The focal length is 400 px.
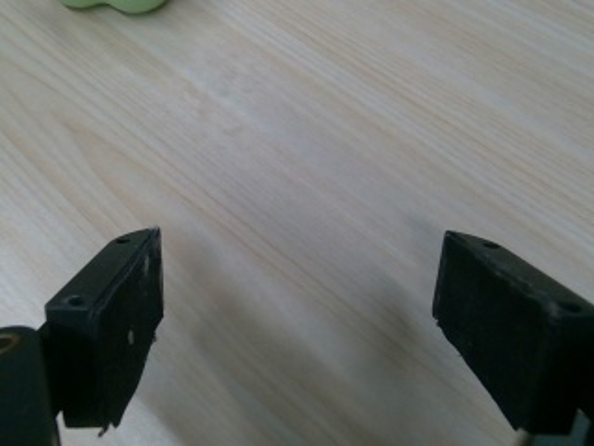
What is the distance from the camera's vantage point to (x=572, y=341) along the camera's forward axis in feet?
0.220

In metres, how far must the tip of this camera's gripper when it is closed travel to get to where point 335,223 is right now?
0.023

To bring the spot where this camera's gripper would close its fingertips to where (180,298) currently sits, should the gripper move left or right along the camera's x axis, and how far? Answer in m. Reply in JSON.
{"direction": "left", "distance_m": 0.033}

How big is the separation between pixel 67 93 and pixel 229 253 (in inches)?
3.29

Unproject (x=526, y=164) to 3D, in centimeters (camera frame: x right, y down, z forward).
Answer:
(7.6, -2.0, 14.1)

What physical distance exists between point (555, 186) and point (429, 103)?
0.161 ft

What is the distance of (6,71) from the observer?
13.8cm

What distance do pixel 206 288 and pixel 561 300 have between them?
0.087 metres

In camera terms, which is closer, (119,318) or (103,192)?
(119,318)

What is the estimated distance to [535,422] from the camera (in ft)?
0.235

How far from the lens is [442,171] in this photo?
13.8 cm

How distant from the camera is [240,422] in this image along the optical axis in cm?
11.1

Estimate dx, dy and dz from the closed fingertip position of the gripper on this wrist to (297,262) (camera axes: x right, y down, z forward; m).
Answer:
(0.002, 0.006, 0.013)

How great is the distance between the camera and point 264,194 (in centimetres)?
13.1

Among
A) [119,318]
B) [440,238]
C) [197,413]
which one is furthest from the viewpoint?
[440,238]

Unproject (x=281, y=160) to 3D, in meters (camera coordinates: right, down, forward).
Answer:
(-0.006, -0.021, 0.135)

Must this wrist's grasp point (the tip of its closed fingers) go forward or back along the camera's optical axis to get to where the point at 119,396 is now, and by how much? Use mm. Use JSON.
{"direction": "back", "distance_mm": 44}

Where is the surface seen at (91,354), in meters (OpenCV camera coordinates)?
(-0.032, 0.021, 0.061)

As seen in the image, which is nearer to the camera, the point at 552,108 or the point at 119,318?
the point at 119,318

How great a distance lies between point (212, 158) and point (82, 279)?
2.90 inches

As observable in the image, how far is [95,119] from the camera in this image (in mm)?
135

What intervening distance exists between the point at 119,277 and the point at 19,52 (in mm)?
125

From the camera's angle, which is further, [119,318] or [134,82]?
[134,82]

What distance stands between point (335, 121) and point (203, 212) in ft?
0.180

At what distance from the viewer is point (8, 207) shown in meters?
0.124

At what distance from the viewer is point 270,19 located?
15.1cm

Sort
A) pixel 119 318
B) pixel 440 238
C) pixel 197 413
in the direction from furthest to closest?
pixel 440 238 > pixel 197 413 > pixel 119 318
